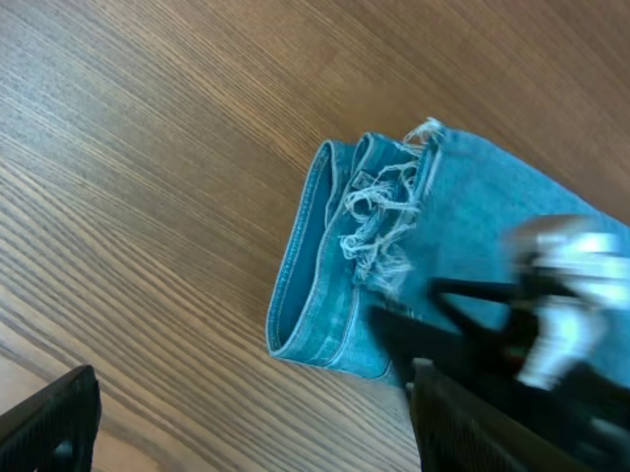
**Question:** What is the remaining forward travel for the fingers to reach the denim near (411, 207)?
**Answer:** Something like 20.1 cm.

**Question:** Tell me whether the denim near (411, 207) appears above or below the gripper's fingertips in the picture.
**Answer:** The denim near (411, 207) appears above the gripper's fingertips in the picture.

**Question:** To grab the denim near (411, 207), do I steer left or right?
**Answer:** Right, judging by the image.

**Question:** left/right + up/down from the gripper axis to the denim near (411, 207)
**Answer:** Move 10.5 cm to the right and 3.8 cm down.

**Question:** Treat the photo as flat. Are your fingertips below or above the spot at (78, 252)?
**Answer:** The fingertips appear below the spot at (78, 252) in the photo.

